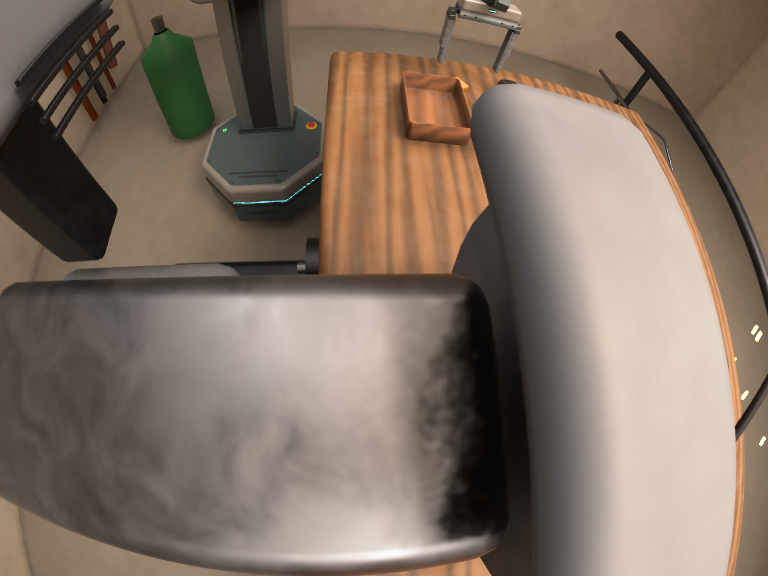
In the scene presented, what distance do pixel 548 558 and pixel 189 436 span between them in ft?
0.662

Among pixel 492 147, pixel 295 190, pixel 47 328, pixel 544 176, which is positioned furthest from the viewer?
pixel 295 190

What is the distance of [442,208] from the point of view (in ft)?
1.883

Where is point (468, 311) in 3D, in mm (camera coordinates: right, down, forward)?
(58, 16, 229)

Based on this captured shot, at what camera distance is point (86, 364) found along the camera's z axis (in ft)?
0.583

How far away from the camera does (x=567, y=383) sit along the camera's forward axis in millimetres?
104

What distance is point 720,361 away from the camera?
0.105m

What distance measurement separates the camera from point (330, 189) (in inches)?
22.10

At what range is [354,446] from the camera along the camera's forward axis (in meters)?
0.189

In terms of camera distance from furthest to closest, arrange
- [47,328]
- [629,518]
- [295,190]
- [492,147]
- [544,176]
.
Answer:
[295,190] > [47,328] > [492,147] > [544,176] > [629,518]

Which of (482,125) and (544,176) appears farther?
(482,125)

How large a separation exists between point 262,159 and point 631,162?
1.384 metres

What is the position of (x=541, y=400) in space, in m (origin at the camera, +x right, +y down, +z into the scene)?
(0.057, 0.041, 0.112)

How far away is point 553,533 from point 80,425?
28.5 cm

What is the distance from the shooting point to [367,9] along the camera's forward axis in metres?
2.044

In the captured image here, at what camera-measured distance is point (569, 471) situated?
0.094m

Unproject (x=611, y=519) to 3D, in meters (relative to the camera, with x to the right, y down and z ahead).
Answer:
(0.078, 0.079, 0.080)

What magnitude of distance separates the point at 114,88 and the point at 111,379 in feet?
8.824

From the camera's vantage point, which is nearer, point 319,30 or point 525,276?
point 525,276

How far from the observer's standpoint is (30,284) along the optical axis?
0.196 meters

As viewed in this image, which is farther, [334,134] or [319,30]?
[319,30]

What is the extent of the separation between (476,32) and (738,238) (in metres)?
3.217

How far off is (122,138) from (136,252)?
92.9cm
